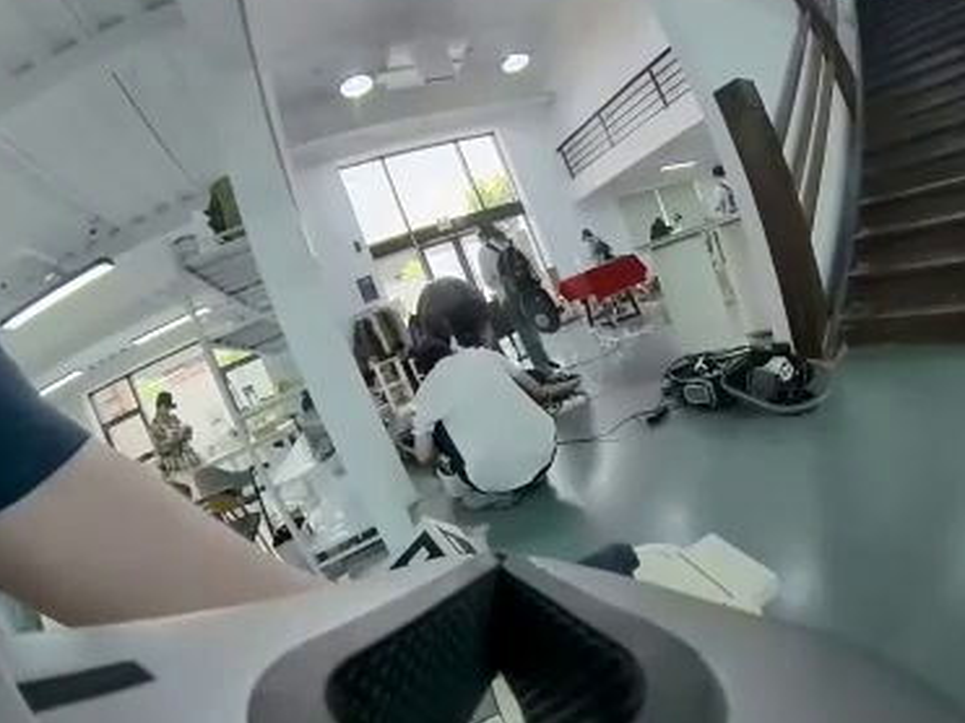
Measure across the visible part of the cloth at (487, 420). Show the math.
Physical span: about 54.5 cm
Endpoints: (435, 368), (539, 473)
Span in the image = sqrt((539 - 435)^2 + (473 - 368)^2) = 148 px
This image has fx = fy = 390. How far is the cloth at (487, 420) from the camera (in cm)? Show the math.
Distance = focal length * physical span / span in the image = 390 * 54.5 / 148 = 143.6 cm
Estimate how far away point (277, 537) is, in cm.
238.0
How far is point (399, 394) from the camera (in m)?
5.426
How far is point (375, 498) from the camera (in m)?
1.765
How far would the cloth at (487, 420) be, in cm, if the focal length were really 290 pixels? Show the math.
Distance = focal length * physical span / span in the image = 290 * 54.5 / 148 = 106.8 cm
